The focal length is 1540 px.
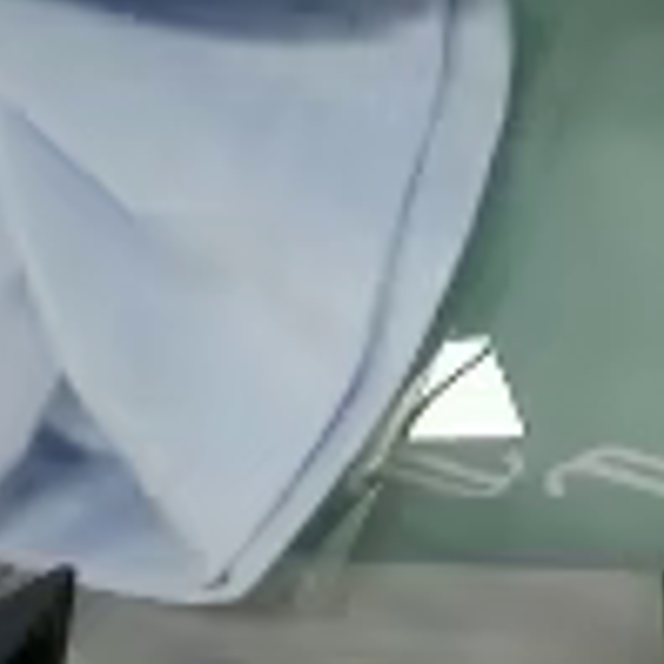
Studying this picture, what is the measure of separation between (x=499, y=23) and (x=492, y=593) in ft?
0.362

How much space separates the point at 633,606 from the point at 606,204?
0.078 metres

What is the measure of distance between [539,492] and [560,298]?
0.040 meters

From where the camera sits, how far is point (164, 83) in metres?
0.230

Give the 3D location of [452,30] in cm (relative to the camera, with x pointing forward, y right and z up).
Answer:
(20.7, 1.6, 4.1)

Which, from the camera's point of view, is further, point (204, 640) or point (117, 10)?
point (204, 640)

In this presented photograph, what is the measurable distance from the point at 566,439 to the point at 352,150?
0.191ft

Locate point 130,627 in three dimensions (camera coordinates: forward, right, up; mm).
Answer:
(326, -42, -62)

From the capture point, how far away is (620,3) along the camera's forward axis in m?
0.196

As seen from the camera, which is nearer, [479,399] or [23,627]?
[23,627]

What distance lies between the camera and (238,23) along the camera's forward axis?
22.2cm

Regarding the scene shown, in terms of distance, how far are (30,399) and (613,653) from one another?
10.9cm

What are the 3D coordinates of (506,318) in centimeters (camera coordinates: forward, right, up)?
(23.3, 2.6, 0.2)

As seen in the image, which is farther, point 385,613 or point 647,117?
point 385,613

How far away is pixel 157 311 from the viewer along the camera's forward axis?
0.803 feet

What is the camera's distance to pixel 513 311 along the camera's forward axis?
231mm

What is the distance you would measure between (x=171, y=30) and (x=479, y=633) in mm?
123

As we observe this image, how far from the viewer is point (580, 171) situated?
0.212m

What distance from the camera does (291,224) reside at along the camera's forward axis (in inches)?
9.13

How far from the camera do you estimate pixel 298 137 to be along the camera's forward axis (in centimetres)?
22.6

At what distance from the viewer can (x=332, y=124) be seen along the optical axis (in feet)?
0.730
